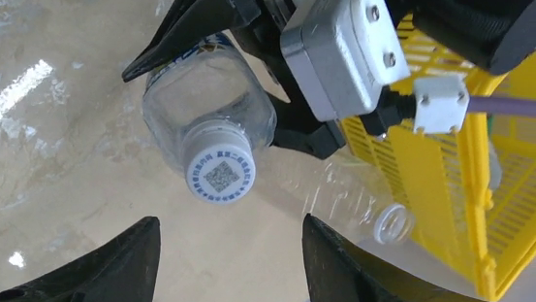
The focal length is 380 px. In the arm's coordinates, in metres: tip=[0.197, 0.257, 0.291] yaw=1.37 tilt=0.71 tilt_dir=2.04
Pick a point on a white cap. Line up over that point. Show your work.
White cap: pixel (218, 160)
Where the gripper would land: (202, 201)
Offset right in the picture ~ 0.006 m
Offset up in the picture ~ 0.019 m
Picture right, in the arm's axes = (cos(yaw), sin(yaw)) = (cos(1.37), sin(1.37)) = (0.199, 0.980)
Picture up, in the arm's axes = (-sin(yaw), cos(yaw)) = (-0.980, 0.199)
Move = offset right * picture right + offset up * picture up = 0.006 * (0.199, 0.980) + 0.019 * (-0.980, 0.199) = (-0.017, 0.010) m
Target = tip + move = (0.197, 0.257) + (-0.017, 0.010) = (0.180, 0.267) m
Length of the move = sqrt((-0.017)**2 + 0.010**2) = 0.01972 m
Already lined up (within 0.02 m)? 0.01972 < 0.02, so yes
